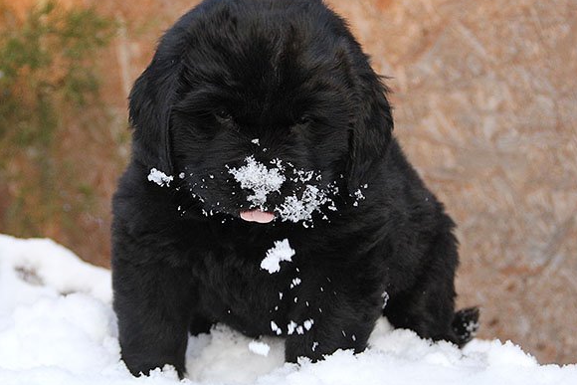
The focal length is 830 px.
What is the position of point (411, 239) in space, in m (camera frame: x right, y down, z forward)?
(0.43, 0.16, 2.93)

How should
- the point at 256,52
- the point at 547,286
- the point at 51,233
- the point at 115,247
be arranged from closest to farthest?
the point at 256,52 < the point at 115,247 < the point at 547,286 < the point at 51,233

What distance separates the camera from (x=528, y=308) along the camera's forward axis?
4.35 m

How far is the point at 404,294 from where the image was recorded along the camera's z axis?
10.0 feet

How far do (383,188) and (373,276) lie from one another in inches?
11.0

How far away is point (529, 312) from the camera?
4.35 meters

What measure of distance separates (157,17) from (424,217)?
2.51m

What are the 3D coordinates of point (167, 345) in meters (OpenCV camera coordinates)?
(-0.38, 0.48, 2.58)

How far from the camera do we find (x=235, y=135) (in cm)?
219

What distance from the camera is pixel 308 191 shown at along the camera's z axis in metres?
2.24

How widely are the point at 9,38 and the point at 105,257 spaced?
1512mm

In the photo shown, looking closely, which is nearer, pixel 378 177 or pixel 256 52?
pixel 256 52

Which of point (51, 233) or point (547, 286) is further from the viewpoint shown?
point (51, 233)

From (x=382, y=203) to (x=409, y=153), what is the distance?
1.93m

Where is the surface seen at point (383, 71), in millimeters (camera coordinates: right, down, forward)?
(510, -651, 4476)

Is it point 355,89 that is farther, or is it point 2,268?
point 2,268

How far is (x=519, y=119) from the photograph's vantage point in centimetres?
422

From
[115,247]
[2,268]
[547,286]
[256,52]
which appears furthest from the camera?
[547,286]

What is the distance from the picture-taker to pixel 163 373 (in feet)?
8.40

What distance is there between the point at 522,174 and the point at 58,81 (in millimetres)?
2620

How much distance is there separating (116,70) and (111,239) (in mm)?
2647

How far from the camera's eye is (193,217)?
94.9 inches

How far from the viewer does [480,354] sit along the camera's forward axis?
113 inches
